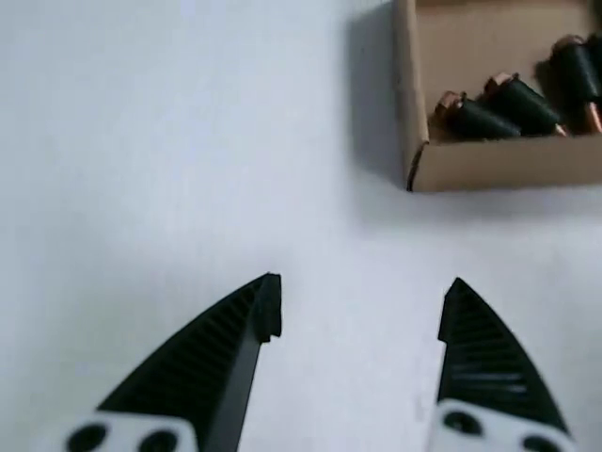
The distance between the lens and the point at <233, 97> is 28cm.
The point at <163, 205> appears at a camera distance of 26cm.
Measured in 3D, the distance from the point at <233, 97> to the point at <437, 357> is 20cm.
Checking the point at <437, 357> against the point at <352, 78>, the farther from the camera turns out to be the point at <352, 78>.
The point at <287, 228> has a depth from the camera of 24cm.
The camera is separated from the point at <132, 296> by 24cm.
The point at <269, 143> lies at roughly 27cm from the camera.
